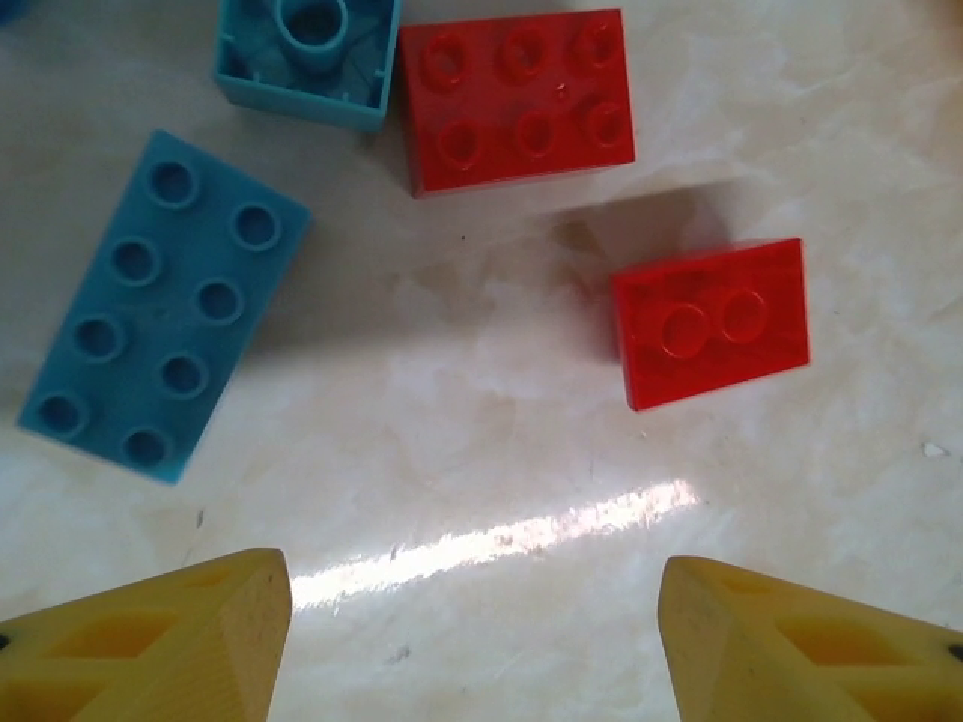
- If the arm must grab whichever item is horizontally nearer the left edge of the image, which does it take, the blue brick located at column 199, row 247 or the red lego located at column 513, row 97?
= the blue brick
- Suppose you trimmed away the left half of the picture. Would most of the blue brick located at column 199, row 247 remain?
= no
